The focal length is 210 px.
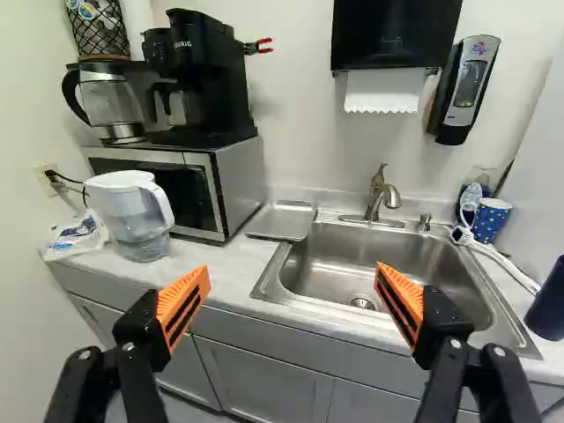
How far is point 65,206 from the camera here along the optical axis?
0.76m

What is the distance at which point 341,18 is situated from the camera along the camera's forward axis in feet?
1.66

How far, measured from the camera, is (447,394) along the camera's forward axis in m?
0.08

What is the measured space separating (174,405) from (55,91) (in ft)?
4.44

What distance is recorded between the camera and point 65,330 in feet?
2.60

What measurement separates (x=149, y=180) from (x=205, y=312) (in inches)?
15.43

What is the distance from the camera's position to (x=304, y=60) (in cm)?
74.5

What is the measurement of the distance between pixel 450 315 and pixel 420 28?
0.66 m

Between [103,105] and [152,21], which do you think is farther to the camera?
[152,21]

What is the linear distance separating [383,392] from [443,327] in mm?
616

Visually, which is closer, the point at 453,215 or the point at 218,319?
the point at 218,319

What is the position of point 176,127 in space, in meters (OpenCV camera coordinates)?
(-0.377, -0.305, 0.686)

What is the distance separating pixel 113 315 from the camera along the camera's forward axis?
2.466ft

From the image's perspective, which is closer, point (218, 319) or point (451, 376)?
point (451, 376)

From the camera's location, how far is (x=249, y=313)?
0.52 metres

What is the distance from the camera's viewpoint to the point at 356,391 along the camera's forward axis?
1.883ft

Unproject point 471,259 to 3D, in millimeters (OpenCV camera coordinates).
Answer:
(561, 122, 645)

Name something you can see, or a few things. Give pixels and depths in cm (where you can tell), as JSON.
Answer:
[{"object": "dark navy tumbler", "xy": [550, 304]}, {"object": "pale counter", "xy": [220, 264], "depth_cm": 64.2}, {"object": "stainless-steel sink", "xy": [352, 264], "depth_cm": 89.2}, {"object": "blue patterned cup", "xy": [491, 220], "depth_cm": 66.5}, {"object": "shallow metal tray", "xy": [283, 220], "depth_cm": 85.7}]
